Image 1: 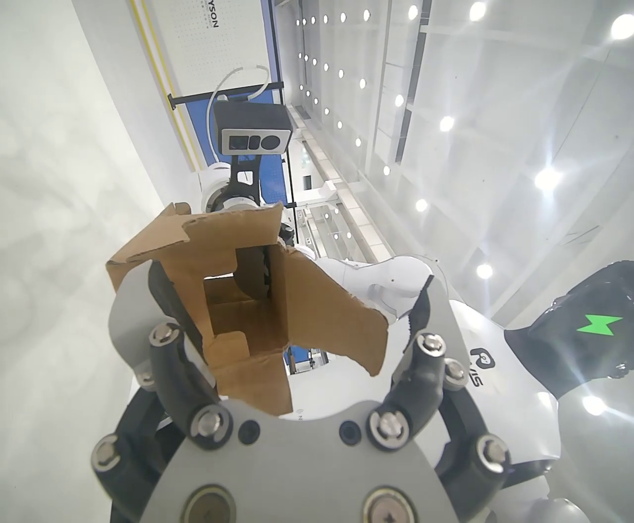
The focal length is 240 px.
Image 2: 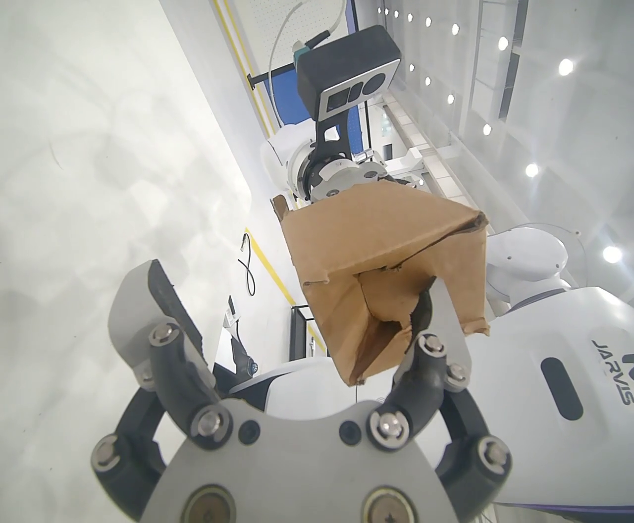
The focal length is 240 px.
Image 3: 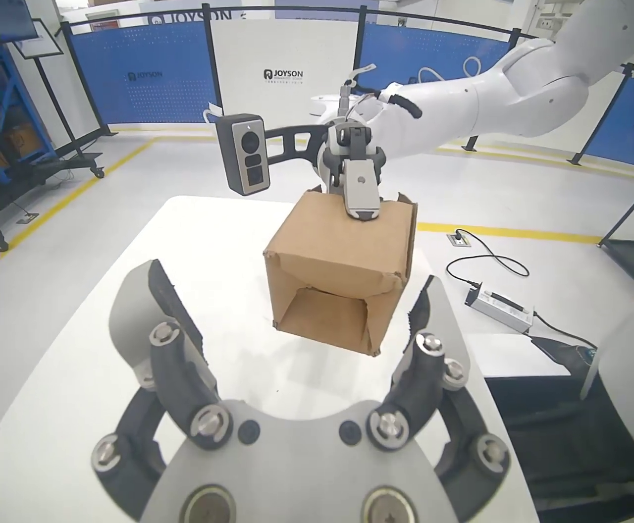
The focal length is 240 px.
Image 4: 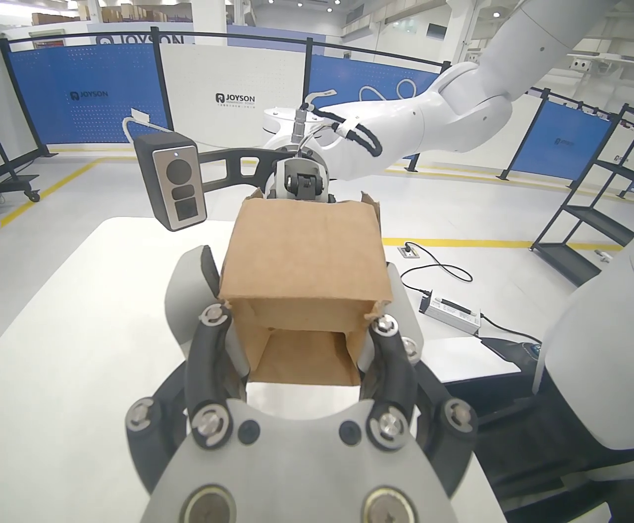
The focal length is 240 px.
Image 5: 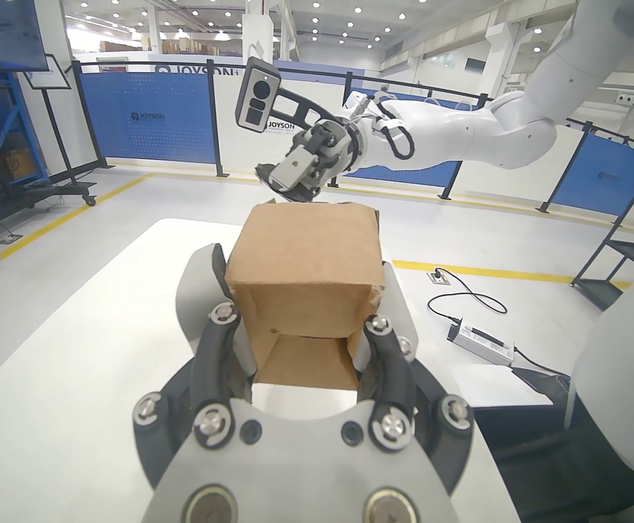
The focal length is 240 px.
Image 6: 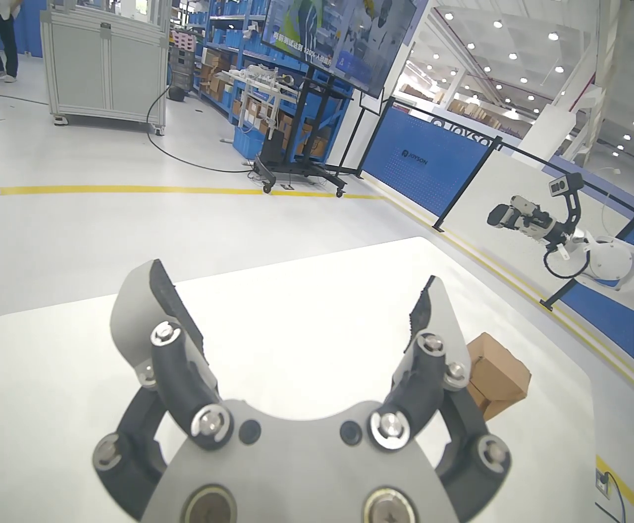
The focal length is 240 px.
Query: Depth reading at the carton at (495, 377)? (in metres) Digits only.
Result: 0.30
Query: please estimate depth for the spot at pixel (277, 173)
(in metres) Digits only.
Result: 2.67
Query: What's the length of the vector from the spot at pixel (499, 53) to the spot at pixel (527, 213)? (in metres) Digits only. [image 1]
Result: 2.25
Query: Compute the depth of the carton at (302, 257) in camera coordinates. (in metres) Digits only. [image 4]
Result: 0.10
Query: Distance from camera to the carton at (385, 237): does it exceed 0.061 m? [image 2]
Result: Yes
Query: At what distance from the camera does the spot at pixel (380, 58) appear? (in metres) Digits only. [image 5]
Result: 5.58
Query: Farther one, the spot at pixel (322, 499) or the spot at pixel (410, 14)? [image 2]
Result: spot at pixel (410, 14)
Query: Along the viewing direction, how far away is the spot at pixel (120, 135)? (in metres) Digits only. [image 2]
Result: 0.25
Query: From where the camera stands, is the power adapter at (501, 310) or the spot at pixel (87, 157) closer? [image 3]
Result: power adapter at (501, 310)
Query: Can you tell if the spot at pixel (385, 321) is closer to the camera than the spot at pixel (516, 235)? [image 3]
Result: Yes
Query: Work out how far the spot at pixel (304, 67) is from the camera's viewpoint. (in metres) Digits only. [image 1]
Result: 6.53
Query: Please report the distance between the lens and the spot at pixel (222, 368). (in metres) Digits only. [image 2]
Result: 0.74
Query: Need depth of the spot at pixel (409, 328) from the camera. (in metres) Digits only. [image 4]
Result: 0.10
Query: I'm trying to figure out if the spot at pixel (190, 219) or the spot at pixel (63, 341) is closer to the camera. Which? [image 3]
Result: spot at pixel (63, 341)
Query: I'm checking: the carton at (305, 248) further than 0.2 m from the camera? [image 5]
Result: No
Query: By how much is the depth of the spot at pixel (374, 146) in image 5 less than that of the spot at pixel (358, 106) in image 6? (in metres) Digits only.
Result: 2.55
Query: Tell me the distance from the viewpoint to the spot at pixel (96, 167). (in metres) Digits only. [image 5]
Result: 2.82
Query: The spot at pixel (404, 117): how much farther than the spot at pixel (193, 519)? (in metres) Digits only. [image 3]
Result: 0.21
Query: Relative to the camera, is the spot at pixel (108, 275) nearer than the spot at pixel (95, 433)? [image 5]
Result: No
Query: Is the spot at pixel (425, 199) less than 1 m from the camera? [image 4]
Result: No
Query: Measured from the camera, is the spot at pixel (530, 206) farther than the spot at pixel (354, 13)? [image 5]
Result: No
